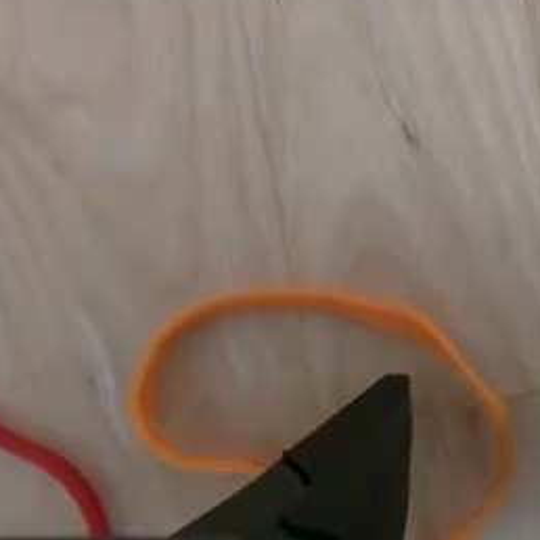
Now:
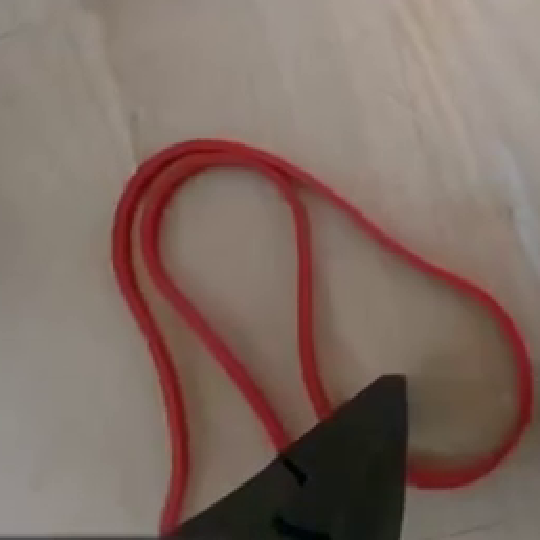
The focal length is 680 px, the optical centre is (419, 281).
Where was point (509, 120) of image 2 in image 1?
[86, 297]
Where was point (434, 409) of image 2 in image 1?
out of view
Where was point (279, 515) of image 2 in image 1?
on the gripper
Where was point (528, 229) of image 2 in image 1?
[104, 399]
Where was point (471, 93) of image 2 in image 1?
[50, 270]
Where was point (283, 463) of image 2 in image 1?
on the gripper
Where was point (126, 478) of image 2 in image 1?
out of view
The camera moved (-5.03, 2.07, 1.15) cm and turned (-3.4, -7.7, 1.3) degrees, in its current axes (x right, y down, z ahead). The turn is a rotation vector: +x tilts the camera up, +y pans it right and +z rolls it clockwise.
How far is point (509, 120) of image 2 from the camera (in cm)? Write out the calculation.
Match in image 1: (86, 297)
Lens distortion: small
Corrected for the turn = (86, 297) rotated by (3.4, 7.7, -1.3) degrees = (193, 263)
Disparity in x = 193 - 509 = -316 px
Pixels from centre = 193 - 419 = -226 px
Depth = (focal length * move right - pixels from centre * move ahead) / disparity = (680 * (-5.03) - (-226) * 1.15) / (-316) = (-3420.4 - (-259.9)) / (-316) = -3160.5 / (-316) = 10.0 cm
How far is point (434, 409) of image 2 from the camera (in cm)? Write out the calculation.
Match in image 1: out of view, so can't triangulate
Depth by eye ≈ 10.3 cm
